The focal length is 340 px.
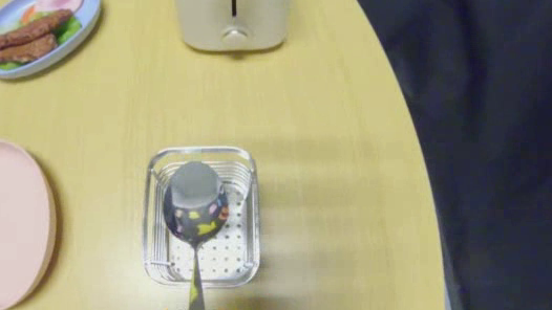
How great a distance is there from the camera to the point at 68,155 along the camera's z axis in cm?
31.1

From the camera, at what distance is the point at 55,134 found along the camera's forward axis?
0.319 metres

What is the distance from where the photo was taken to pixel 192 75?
1.224 feet

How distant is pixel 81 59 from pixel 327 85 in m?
0.312

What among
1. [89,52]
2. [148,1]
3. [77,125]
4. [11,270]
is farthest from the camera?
[148,1]

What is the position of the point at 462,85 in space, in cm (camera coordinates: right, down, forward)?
(47.9, -20.4, 74.2)

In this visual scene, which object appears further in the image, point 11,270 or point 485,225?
point 485,225

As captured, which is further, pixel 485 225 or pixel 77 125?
pixel 485 225

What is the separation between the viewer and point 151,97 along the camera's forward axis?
0.354 m

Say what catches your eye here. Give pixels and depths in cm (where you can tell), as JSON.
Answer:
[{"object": "wire cutlery holder", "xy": [237, 249]}, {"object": "wooden table", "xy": [118, 95], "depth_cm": 35.0}]

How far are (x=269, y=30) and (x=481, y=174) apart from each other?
27.92 inches

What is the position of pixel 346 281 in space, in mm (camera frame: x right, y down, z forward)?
(71, 133, 293)

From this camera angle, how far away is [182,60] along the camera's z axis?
38.1 cm

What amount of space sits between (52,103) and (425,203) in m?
0.447

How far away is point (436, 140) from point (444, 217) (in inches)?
10.61

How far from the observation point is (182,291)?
270 mm

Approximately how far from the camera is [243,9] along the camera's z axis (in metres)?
0.308

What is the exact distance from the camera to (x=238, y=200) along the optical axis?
0.305m
